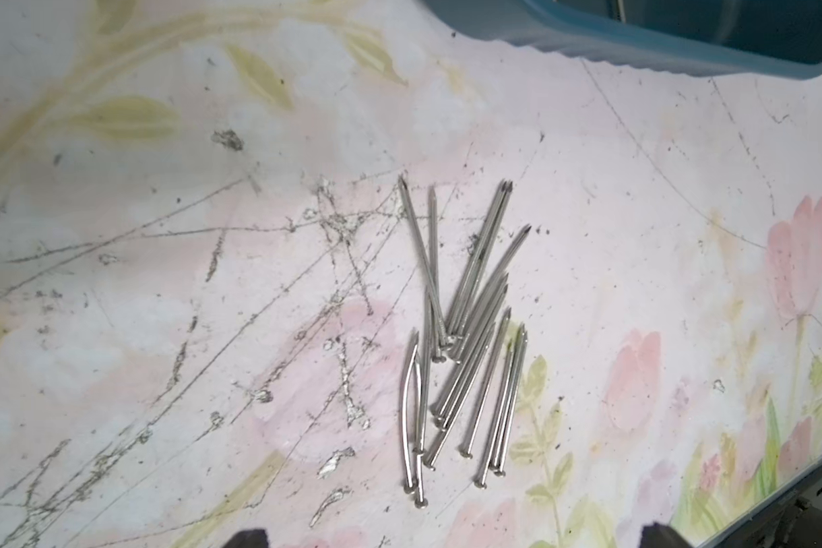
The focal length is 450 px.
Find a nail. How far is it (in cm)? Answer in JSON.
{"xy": [495, 348], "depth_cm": 23.4}
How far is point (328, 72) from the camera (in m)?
0.171
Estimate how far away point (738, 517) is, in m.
0.408
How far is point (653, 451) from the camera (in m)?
0.323
